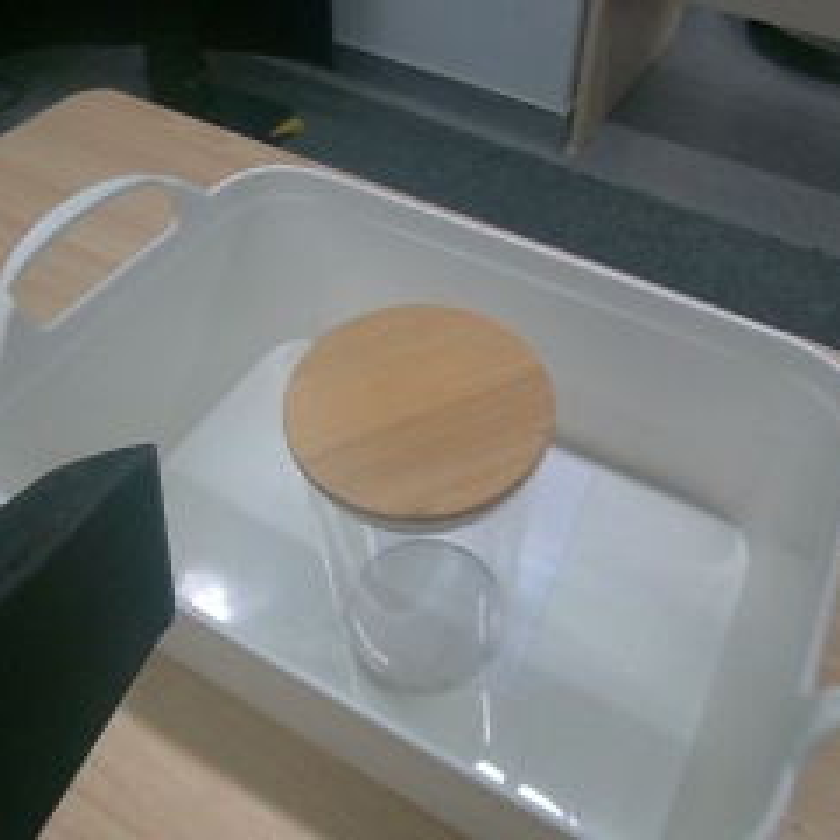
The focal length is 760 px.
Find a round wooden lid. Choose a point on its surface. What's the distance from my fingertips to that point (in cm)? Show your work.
Where the fingertips would meet: at (516, 477), depth ≈ 11.2 cm
Round wooden lid: at (418, 400), depth ≈ 18.8 cm
Ahead = object depth - fingertip depth = 18.8 - 11.2 = 7.6 cm
Right of the fingertips ≈ -1.8 cm
Down from the fingertips ≈ -1.3 cm
Total distance = √(ahead² + right² + down²) = √(7.6² + (-1.8)² + (-1.3)²) = 7.9 cm
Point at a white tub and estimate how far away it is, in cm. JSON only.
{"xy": [645, 712], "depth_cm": 27.0}
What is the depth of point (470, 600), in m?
0.21
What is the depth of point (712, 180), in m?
1.49
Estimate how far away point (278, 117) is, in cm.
160.3
